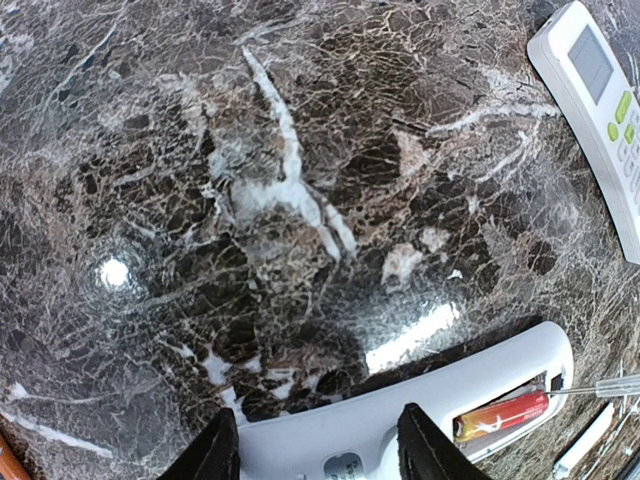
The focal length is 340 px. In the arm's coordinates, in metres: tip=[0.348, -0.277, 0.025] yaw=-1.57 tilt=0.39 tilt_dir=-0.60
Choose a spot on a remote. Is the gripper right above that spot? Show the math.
Remote: pixel (572, 55)
Spot straight below the gripper: (318, 420)
Offset right in the picture ≈ 0.111 m
Offset up in the picture ≈ 0.129 m
Picture right, in the arm's axes = (cos(yaw), sin(yaw)) = (cos(-1.57), sin(-1.57)) = (0.001, -1.000)
Picture up, in the arm's axes = (-sin(yaw), cos(yaw)) = (1.000, 0.001)
Move = offset right × picture right + offset up × picture up = 0.111 × (0.001, -1.000) + 0.129 × (1.000, 0.001) = (0.129, -0.111) m
Goal = tip + move = (0.348, -0.277) + (0.129, -0.111) = (0.477, -0.388) m
Distance to move = √(0.129² + (-0.111)²) = 0.170 m
Lined up (within 0.02 m)? 0.170 ≥ 0.02, so no
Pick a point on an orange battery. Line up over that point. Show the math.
Orange battery: pixel (496, 417)
Spot straight below the gripper: (318, 420)
Offset right in the picture ≈ 0.061 m
Offset up in the picture ≈ -0.008 m
Picture right, in the arm's axes = (cos(yaw), sin(yaw)) = (cos(-1.57), sin(-1.57)) = (0.001, -1.000)
Picture up, in the arm's axes = (-sin(yaw), cos(yaw)) = (1.000, 0.001)
Move = offset right × picture right + offset up × picture up = 0.061 × (0.001, -1.000) + (-0.008) × (1.000, 0.001) = (-0.008, -0.061) m
Goal = tip + move = (0.348, -0.277) + (-0.008, -0.061) = (0.340, -0.338) m
Distance to move = √((-0.008)² + (-0.061)²) = 0.062 m
Lined up to begin with (within 0.02 m)? 0.062 ≥ 0.02, so no
